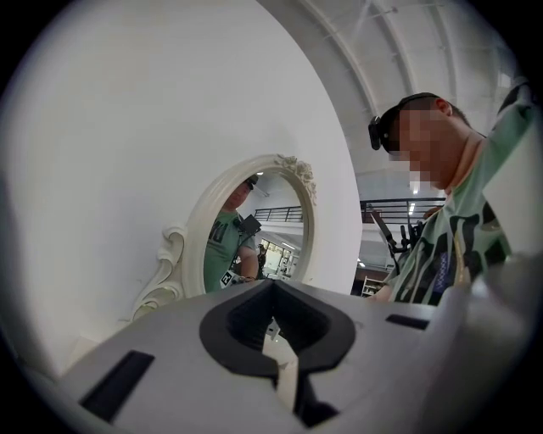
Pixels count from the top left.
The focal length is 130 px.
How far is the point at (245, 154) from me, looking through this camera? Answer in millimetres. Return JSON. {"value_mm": 390}
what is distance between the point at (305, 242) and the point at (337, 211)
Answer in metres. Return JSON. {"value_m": 0.473}
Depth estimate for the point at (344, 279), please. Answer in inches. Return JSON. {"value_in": 43.6}
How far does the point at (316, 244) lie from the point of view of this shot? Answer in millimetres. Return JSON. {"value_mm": 615}
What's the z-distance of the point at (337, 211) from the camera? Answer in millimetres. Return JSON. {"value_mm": 911}
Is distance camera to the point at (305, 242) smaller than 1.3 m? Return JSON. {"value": true}
